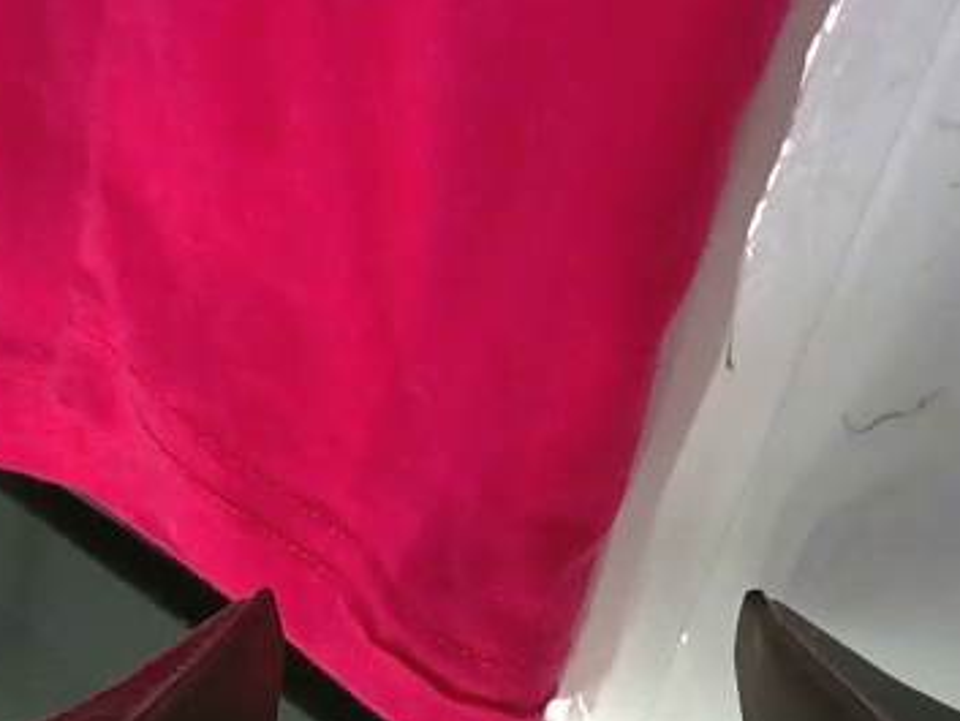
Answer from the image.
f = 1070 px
Question: Quick check: fingertips to the cloth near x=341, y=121, along the approach axis, how far?
A. 10 cm
B. 6 cm
Answer: B

Question: In which direction and by how much should the end effector translate sideways to align with the cloth?
A. left by 2 cm
B. right by 2 cm
Answer: A

